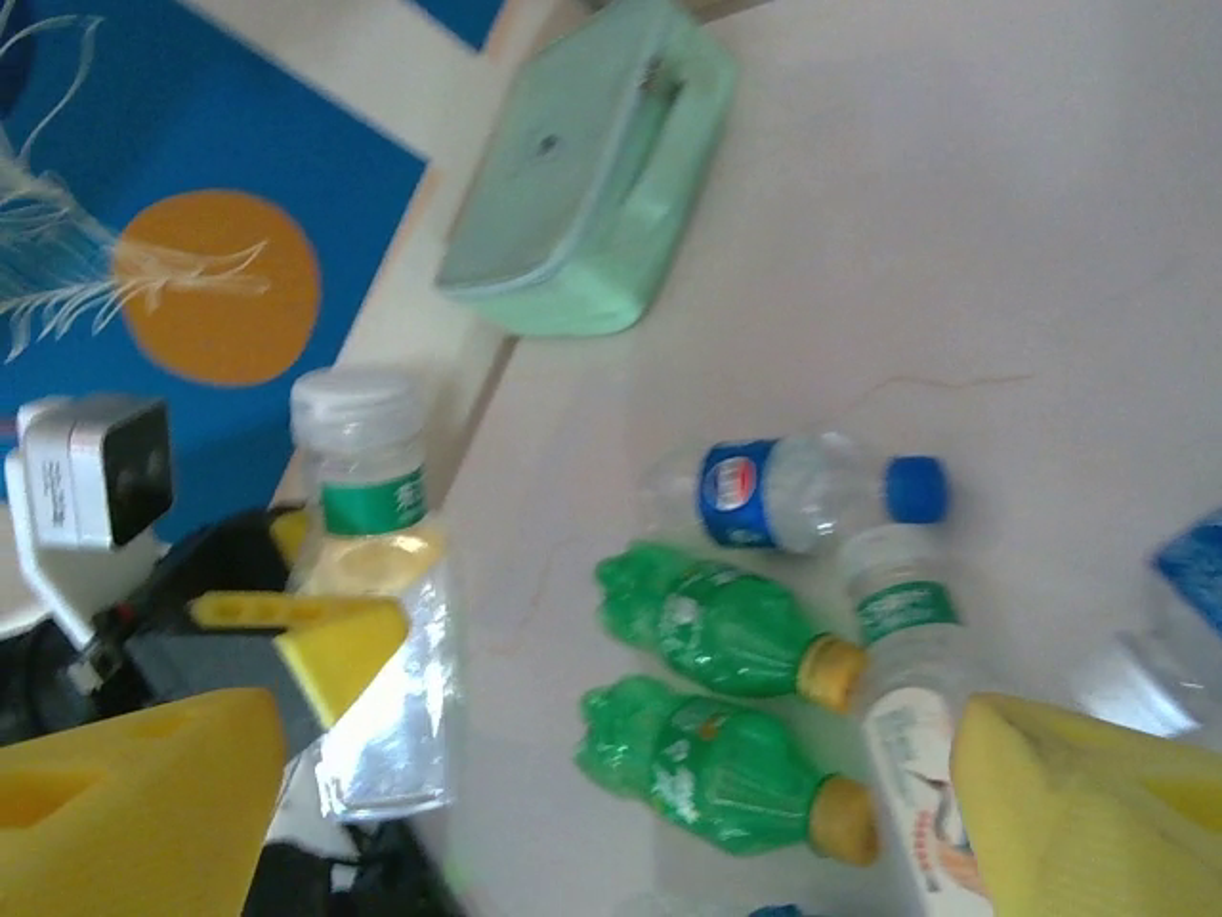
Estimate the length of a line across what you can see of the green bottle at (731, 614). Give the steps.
True size ~ 5.5 cm
Endpoints: (706, 686), (746, 574)
Size in pixels = sqrt((746 - 706)**2 + (686 - 574)**2) = 119 px
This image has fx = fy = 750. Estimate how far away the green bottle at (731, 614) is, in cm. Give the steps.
Distance from the camera = focal length * true size / size in pixels = 750 * 5.5 / 119 = 34.7 cm
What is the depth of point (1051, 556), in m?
0.303
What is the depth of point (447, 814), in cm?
53.4
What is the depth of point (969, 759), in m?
0.090
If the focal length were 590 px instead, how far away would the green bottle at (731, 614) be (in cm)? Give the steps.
Distance from the camera = focal length * true size / size in pixels = 590 * 5.5 / 119 = 27.3 cm
